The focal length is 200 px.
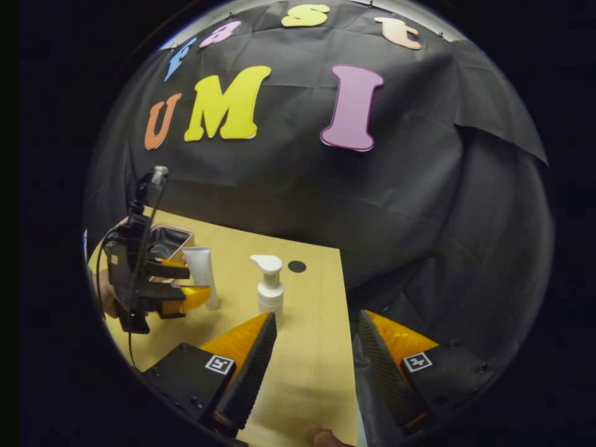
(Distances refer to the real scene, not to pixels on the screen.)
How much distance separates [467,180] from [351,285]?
2.322ft

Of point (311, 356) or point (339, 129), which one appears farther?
point (339, 129)

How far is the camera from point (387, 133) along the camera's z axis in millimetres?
572

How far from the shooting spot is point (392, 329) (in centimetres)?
9.4

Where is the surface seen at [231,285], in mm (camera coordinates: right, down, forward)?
(-180, 180, 498)

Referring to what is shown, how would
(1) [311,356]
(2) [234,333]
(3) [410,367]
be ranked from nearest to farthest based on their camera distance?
(3) [410,367]
(2) [234,333]
(1) [311,356]

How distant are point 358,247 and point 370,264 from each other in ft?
0.362

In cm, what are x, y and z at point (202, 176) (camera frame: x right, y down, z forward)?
(-36.6, -21.0, 70.7)

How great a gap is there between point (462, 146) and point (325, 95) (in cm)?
54.9

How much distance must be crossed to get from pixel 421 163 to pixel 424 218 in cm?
24.2

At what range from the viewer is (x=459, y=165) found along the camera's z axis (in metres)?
0.571

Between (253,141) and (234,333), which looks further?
(253,141)

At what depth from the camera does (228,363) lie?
6.3 cm

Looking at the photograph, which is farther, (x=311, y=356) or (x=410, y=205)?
(x=410, y=205)

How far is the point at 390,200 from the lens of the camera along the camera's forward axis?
0.669 m

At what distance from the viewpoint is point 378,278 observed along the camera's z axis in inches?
32.36

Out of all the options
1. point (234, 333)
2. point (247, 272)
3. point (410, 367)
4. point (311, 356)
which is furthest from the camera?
point (247, 272)

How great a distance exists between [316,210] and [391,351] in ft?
2.141

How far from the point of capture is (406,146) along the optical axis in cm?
58.3

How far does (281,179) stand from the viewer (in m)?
0.677

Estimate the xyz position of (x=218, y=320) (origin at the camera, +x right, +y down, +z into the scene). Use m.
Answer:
(-0.181, 0.236, 0.379)

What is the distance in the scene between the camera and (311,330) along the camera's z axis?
39.4 cm

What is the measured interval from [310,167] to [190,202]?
19.76 inches
